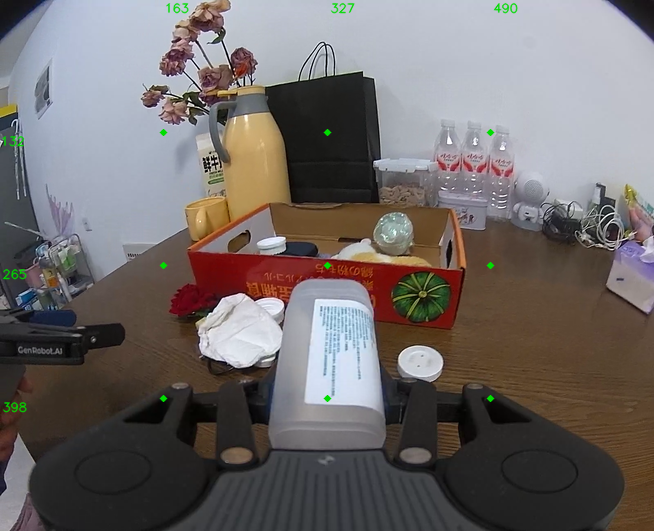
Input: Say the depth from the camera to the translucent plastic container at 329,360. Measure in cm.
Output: 9.9 cm.
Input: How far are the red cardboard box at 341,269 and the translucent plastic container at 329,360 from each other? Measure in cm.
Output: 20.9 cm.
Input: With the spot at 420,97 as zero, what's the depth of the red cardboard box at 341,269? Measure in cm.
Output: -27.8 cm.
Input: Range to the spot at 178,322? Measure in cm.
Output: 34.9 cm.
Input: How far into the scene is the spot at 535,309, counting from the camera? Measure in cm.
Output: 31.8 cm.
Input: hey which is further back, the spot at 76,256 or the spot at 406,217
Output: The spot at 76,256.
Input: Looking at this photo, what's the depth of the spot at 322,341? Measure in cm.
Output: 10.6 cm.
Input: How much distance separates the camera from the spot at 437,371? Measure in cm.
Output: 24.2 cm.
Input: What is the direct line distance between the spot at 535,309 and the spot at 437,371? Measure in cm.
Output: 19.0 cm.
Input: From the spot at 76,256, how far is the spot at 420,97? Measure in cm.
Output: 198.4 cm.
